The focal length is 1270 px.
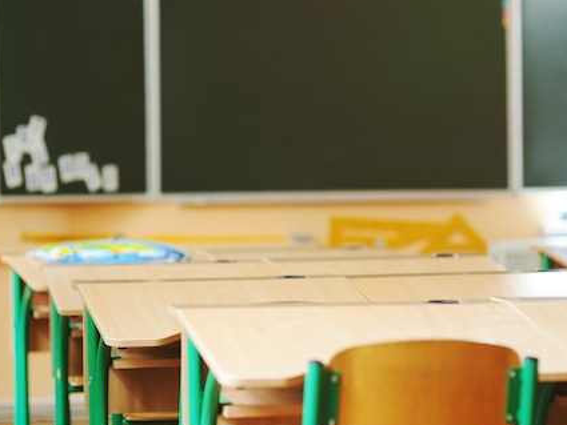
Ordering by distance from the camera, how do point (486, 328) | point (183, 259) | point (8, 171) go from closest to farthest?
point (486, 328) → point (183, 259) → point (8, 171)

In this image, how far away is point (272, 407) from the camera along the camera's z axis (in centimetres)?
231

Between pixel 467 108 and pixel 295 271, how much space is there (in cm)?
221

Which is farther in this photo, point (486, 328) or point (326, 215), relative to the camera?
point (326, 215)

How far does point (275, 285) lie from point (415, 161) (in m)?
2.53

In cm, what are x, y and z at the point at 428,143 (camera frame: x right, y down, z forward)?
(67, -32, 581)

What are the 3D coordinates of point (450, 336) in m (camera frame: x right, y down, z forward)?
(0.32, 0.24, 2.45)

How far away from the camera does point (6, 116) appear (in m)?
5.34

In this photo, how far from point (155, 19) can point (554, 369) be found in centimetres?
366

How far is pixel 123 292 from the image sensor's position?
317cm

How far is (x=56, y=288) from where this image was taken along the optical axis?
11.6 feet

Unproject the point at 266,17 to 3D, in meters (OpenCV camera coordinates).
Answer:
(-0.08, -0.86, 5.64)

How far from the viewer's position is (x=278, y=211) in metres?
5.93

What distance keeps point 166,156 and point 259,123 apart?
17.4 inches

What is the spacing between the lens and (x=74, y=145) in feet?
18.0

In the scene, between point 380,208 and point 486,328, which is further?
point 380,208

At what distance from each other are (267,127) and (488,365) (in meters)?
3.65

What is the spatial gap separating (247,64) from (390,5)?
0.71 metres

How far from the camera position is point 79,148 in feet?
18.0

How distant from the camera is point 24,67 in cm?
536

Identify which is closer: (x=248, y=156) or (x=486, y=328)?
(x=486, y=328)

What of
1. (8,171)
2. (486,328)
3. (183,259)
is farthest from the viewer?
(8,171)

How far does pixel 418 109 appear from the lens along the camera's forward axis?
580cm
